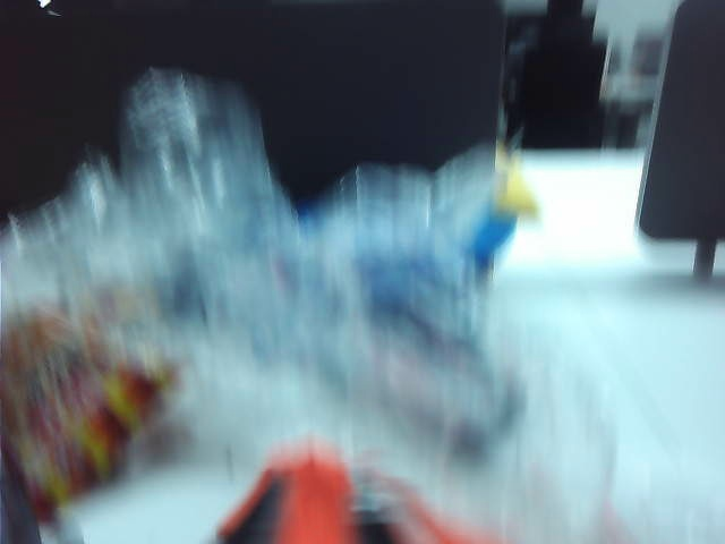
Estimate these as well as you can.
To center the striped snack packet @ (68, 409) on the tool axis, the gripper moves 9.0 in left and 8.7 in down.
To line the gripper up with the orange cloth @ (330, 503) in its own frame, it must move 9.6 in down.
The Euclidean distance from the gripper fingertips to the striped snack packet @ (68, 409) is 15.2 in.
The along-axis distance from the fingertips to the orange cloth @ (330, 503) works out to 6.2 in.
